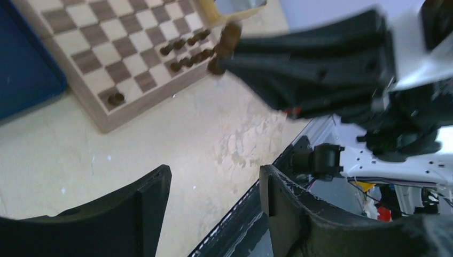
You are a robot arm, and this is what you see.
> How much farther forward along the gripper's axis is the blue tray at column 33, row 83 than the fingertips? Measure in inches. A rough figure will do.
~7 in
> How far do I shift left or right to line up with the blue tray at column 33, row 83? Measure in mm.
Left 252 mm
